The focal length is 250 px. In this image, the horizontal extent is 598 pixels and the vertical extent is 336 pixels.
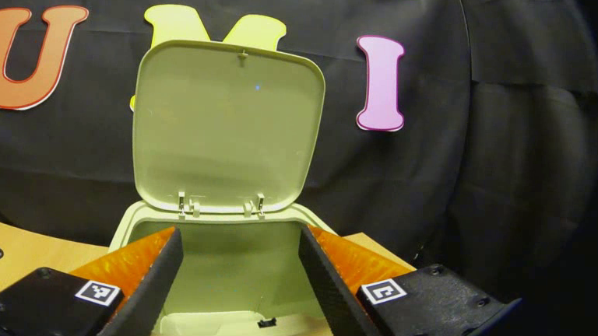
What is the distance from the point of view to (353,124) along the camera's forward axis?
0.615m

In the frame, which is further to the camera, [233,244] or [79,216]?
[79,216]

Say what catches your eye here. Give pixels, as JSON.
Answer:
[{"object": "open bin", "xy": [233, 264]}]

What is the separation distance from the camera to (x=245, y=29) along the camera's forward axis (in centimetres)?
46.4

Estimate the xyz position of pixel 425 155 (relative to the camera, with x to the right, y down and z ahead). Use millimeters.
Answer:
(395, -26, 706)

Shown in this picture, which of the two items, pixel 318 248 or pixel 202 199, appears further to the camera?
pixel 202 199

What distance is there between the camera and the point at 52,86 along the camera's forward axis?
0.295 m

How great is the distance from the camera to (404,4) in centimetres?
59.0

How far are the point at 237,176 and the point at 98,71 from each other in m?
0.420

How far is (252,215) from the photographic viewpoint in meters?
0.271

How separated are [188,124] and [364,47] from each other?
53.8 cm

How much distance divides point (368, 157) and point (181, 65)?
58.3 cm

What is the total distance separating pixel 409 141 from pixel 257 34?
0.532 meters

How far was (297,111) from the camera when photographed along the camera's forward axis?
0.230 m

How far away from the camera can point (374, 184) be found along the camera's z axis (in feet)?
2.288

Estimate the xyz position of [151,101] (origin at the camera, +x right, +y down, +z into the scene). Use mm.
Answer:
(-128, -64, 182)

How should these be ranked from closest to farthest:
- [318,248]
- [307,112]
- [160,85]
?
[318,248], [160,85], [307,112]

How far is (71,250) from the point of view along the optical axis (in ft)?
1.139
